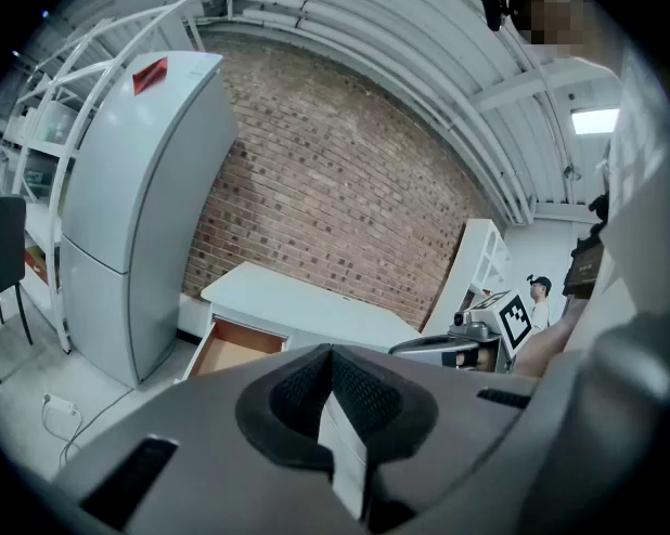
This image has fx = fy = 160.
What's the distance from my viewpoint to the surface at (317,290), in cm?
109.7 cm
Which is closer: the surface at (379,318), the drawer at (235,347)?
the drawer at (235,347)
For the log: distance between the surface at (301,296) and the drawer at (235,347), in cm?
40.8 cm
